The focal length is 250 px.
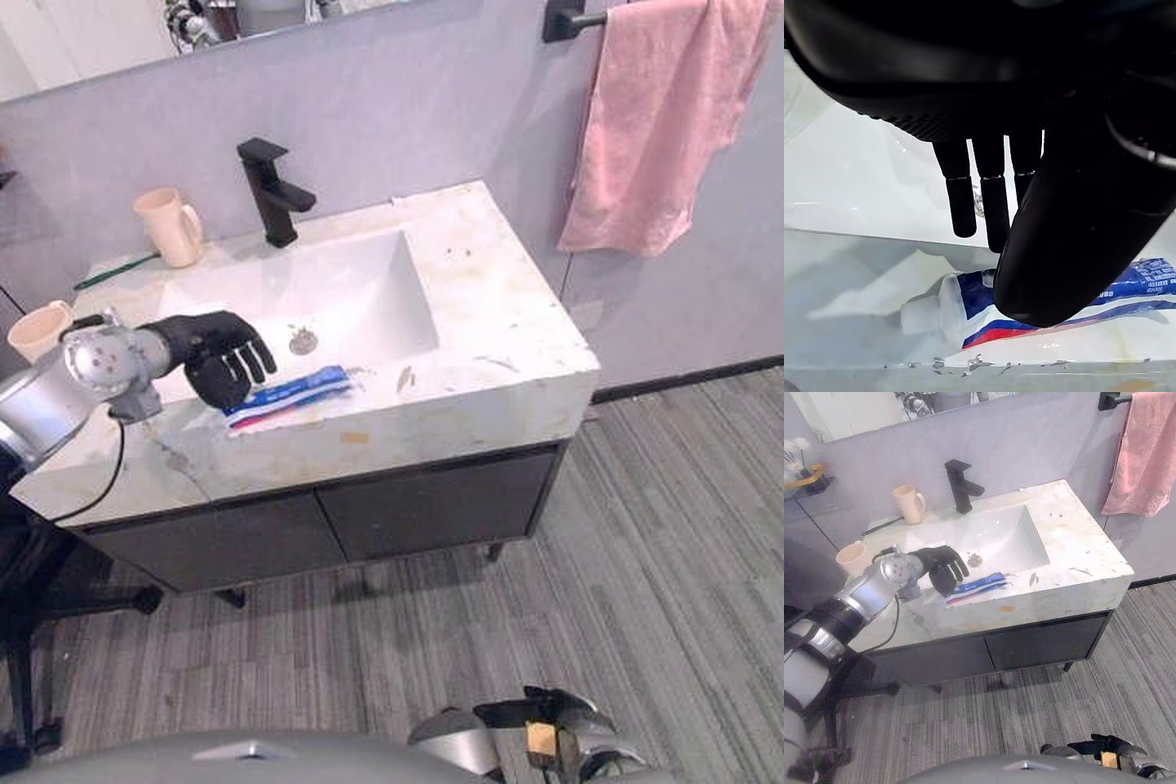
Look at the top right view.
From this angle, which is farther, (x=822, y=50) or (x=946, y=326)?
(x=946, y=326)

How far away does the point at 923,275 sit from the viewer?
167 millimetres

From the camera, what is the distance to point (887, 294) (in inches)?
5.96

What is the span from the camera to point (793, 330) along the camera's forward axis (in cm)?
12.8

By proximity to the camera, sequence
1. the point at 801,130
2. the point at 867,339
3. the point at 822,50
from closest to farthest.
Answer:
the point at 822,50 < the point at 867,339 < the point at 801,130

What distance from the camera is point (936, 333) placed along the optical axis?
0.138 meters

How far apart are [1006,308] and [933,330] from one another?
8.7 cm

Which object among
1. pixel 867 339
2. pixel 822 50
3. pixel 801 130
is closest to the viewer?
pixel 822 50

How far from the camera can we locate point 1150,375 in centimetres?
14.4

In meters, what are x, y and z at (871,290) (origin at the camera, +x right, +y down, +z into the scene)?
(-0.062, 0.055, 0.152)

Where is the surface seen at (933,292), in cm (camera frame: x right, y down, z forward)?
(-2.8, 6.1, 15.8)

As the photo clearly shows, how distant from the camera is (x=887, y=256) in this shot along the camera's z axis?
0.568 feet

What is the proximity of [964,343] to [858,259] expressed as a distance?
87 mm

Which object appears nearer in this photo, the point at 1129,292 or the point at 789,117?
the point at 1129,292

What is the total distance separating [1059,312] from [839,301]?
0.128 metres

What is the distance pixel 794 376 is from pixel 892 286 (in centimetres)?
5.5

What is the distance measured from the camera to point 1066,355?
14.3cm

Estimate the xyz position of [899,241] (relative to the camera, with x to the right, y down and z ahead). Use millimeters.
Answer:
(-57, 33, 187)

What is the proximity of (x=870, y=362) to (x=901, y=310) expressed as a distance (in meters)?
0.028

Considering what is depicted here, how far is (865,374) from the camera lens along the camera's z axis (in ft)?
0.390

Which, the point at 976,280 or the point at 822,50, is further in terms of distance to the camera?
the point at 976,280

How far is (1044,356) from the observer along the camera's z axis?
140 mm
